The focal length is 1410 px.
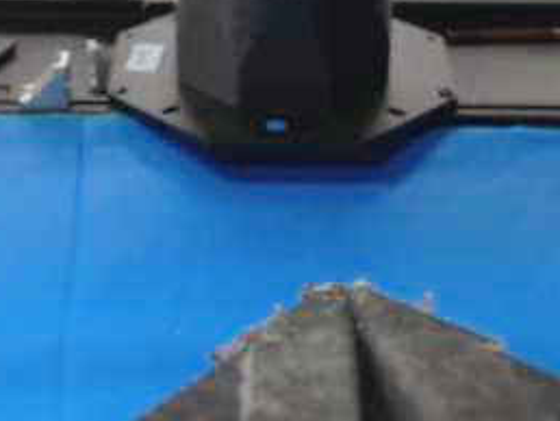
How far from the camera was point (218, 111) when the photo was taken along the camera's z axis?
0.774 meters

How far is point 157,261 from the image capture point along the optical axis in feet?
2.221

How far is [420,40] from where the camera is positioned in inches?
33.64

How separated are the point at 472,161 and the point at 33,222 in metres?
0.238

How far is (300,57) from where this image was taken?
0.747m

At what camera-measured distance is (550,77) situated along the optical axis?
0.857 meters

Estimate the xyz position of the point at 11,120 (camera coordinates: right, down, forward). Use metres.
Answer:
(-0.153, -0.052, 0.806)

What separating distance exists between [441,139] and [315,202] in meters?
0.100

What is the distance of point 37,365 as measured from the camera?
0.606m

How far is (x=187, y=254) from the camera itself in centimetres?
68.3

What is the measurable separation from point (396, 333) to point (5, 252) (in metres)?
0.568

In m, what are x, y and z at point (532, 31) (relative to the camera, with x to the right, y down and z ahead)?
(0.161, -0.114, 0.911)

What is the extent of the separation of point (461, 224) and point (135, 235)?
0.163m

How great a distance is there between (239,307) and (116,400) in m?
0.086

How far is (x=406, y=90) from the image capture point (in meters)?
0.795

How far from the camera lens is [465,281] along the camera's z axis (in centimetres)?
66.5

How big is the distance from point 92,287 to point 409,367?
54.6 centimetres

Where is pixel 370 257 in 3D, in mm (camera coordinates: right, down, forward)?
(43, 23, 683)
